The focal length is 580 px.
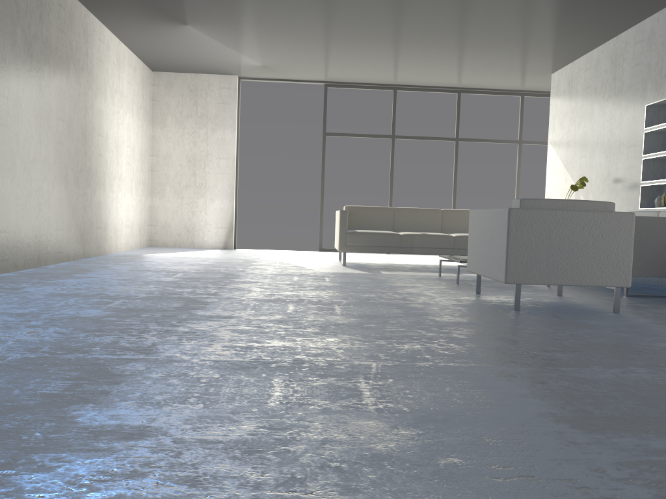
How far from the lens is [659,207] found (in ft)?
17.6

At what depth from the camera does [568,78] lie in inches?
280

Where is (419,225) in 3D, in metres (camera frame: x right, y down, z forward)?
(1.00, -0.28, 6.69)

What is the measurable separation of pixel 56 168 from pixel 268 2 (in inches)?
97.2

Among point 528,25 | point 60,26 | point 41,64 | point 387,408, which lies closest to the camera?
point 387,408

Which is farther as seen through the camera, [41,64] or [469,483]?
[41,64]

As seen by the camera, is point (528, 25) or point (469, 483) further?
point (528, 25)

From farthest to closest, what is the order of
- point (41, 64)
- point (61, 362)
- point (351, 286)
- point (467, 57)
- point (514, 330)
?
point (467, 57)
point (41, 64)
point (351, 286)
point (514, 330)
point (61, 362)

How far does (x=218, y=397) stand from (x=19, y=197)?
3.74m

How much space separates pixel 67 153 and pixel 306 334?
3992 millimetres

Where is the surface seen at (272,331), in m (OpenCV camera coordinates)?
(-0.26, 0.35, 2.50)

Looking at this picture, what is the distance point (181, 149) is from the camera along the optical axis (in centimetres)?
827

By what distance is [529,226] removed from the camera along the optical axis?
10.8 ft

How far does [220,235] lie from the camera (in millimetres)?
8364

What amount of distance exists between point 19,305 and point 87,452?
2.08 metres

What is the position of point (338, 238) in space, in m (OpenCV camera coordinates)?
(0.06, -0.11, 6.12)

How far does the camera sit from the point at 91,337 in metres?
2.25

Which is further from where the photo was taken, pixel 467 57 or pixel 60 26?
pixel 467 57

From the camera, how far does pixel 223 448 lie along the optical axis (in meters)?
1.22

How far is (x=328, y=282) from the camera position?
4449 millimetres

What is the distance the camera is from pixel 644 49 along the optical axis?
5506mm

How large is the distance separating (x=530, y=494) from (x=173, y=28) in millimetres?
6274

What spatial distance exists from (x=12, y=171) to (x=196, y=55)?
352cm
